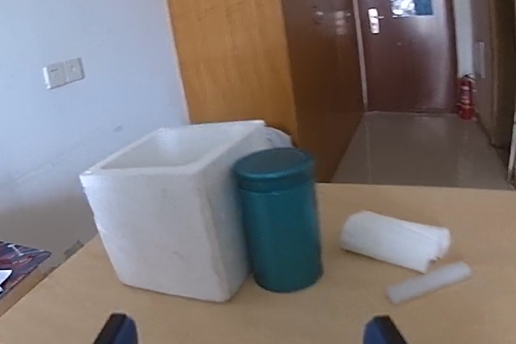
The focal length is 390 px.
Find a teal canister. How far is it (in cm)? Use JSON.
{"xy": [279, 224], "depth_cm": 40.3}
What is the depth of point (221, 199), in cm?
40.3
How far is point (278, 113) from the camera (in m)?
1.82
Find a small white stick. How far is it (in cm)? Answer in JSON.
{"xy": [427, 281], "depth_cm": 39.8}
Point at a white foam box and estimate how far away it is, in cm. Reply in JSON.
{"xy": [172, 224], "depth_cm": 40.2}
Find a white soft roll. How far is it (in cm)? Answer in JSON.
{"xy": [392, 233], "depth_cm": 44.6}
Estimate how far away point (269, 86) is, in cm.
177.2
